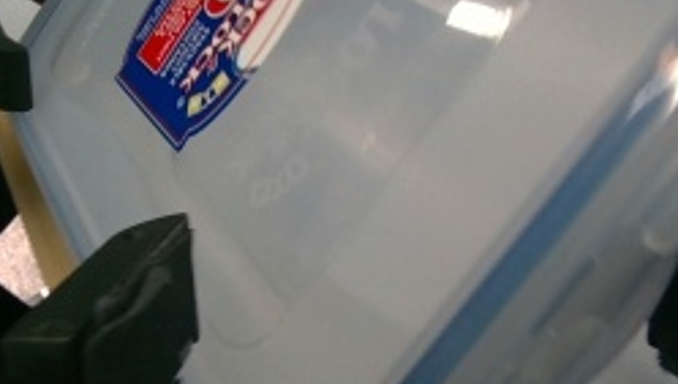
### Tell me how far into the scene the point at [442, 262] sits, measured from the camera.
Roughly 8.1 cm.

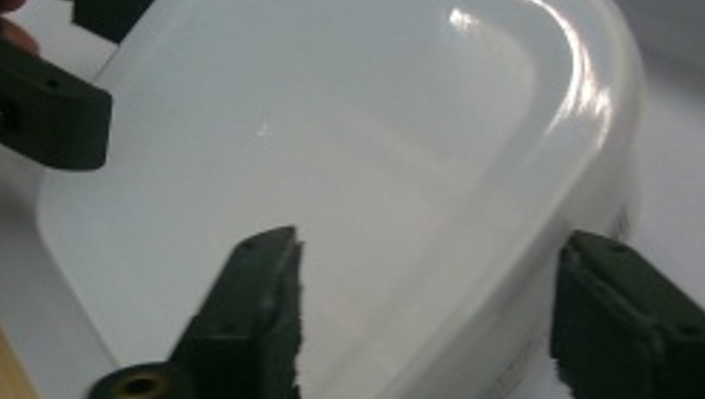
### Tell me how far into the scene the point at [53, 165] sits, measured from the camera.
Roughly 14.6 cm.

